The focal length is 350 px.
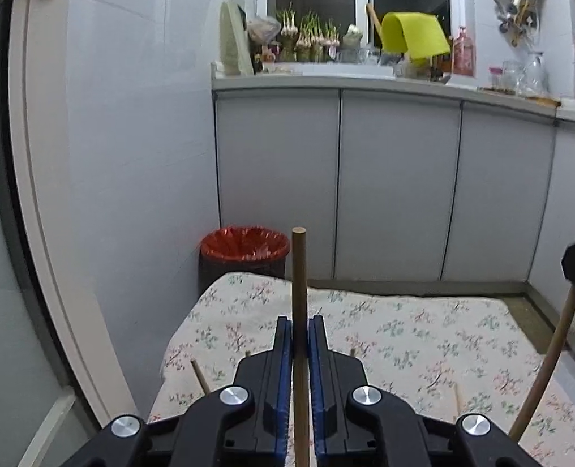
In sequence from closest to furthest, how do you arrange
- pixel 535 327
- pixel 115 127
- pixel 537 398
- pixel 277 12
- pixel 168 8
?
1. pixel 537 398
2. pixel 115 127
3. pixel 168 8
4. pixel 535 327
5. pixel 277 12

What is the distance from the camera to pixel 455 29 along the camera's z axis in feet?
4.60

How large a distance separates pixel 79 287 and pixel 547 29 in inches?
79.17

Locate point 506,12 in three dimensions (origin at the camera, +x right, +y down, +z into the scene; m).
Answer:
(1.039, -1.082, 1.182)

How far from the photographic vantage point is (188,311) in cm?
91.0

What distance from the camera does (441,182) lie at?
3.491 feet

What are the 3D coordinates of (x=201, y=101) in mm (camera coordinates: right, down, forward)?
(-251, -384, 940)

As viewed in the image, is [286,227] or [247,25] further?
[247,25]

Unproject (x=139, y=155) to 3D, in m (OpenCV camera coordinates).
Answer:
(-0.291, -0.154, 0.632)

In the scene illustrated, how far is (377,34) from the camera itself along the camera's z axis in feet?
4.82

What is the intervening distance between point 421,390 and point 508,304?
0.97 meters

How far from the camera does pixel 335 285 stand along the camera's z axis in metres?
1.23

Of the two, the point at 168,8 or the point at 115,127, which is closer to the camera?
the point at 115,127

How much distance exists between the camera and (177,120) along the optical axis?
0.80 m

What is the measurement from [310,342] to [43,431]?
29.2 centimetres

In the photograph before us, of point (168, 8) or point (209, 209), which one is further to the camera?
point (209, 209)

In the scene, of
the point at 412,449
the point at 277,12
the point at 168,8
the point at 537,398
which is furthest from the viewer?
the point at 277,12

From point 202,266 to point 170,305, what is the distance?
221 millimetres

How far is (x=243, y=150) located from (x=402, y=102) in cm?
52.6

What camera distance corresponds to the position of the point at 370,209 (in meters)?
1.12

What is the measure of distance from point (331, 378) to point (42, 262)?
0.27 metres

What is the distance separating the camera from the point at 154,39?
24.60 inches

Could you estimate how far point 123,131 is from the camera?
56.6cm
